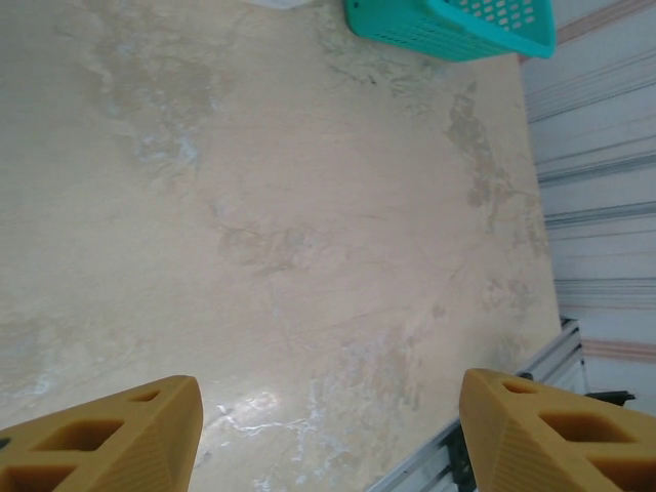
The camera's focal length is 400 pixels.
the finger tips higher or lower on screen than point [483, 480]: higher
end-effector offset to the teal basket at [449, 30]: 10.7 cm right, 8.7 cm up, 32.6 cm forward
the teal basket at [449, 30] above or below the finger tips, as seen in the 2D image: above
